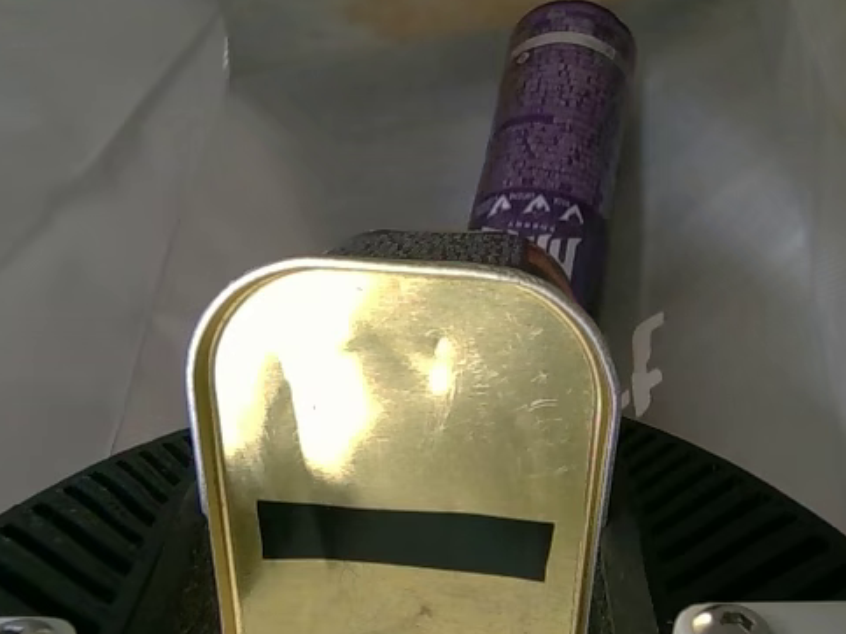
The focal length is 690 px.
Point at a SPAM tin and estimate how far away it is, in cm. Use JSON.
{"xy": [408, 617], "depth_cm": 9.8}
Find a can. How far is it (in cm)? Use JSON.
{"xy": [557, 133], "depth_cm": 25.0}
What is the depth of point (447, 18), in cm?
34.7
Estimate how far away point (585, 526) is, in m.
0.092
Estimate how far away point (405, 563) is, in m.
0.096
